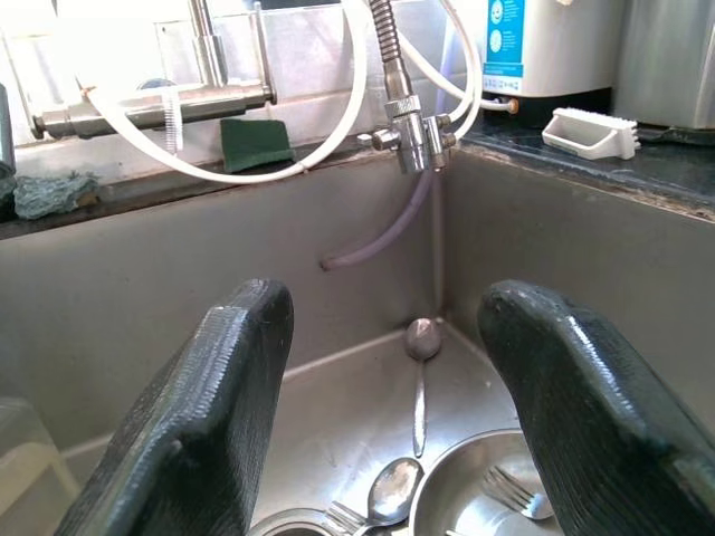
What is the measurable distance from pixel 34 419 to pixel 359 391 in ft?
0.894

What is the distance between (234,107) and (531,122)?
273mm

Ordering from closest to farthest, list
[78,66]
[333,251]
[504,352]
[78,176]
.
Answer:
[504,352], [78,66], [78,176], [333,251]

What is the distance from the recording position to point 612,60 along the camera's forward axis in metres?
0.390

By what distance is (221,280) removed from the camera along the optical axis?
0.411 meters

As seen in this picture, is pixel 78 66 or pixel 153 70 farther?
pixel 153 70

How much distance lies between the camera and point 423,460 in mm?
385

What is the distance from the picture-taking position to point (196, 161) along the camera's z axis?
0.423 metres

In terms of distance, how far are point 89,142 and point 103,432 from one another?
265 millimetres

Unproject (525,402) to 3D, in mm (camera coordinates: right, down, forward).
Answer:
(33, 28, 87)

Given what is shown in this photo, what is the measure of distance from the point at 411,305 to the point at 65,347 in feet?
1.111

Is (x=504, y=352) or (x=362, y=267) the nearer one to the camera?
(x=504, y=352)

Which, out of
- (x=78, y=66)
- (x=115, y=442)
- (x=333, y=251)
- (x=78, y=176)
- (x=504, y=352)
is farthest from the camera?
(x=333, y=251)

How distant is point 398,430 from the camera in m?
0.415

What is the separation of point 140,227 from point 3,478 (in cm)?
19.5

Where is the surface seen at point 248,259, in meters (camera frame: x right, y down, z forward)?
(-0.100, 0.000, 0.415)

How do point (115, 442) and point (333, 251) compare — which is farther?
point (333, 251)

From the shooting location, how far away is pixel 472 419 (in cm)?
41.6

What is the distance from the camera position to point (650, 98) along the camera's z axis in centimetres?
34.3

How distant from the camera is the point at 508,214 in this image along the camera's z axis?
0.378m

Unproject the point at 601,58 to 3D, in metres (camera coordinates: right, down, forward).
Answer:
(0.214, -0.174, 0.388)

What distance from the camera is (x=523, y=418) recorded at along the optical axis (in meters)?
0.088

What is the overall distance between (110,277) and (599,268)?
378 millimetres
